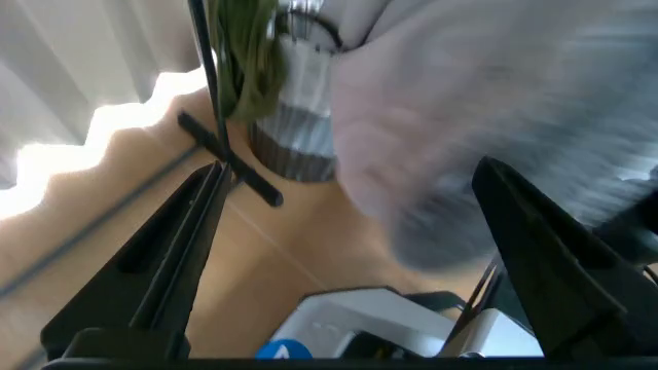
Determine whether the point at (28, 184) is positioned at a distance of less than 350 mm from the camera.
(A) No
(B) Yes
(A) No
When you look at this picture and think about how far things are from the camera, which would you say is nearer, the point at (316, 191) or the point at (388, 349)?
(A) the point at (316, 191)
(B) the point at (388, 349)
(B) the point at (388, 349)
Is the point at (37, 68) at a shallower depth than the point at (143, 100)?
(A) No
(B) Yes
(B) Yes
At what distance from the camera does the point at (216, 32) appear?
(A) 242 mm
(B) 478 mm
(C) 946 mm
(B) 478 mm
